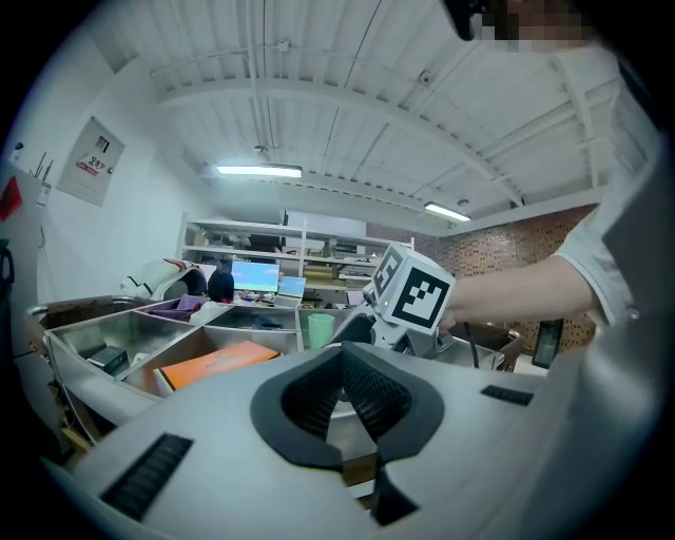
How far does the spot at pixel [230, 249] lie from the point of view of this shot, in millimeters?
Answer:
about 2028mm
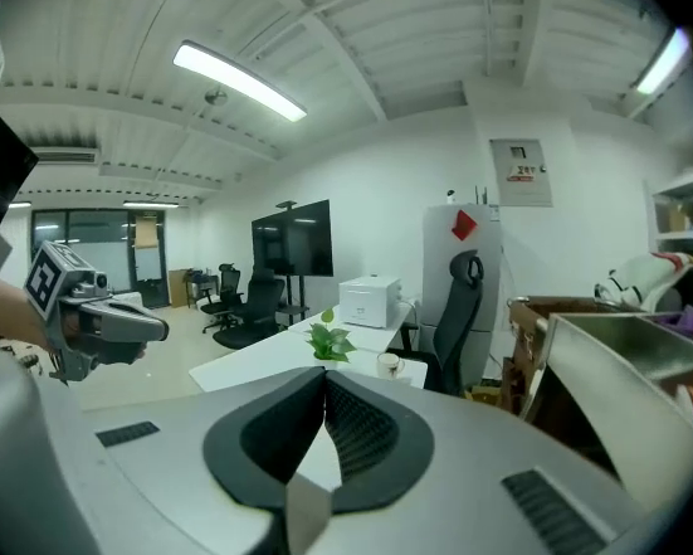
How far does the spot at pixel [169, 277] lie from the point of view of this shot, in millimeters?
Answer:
about 3412mm
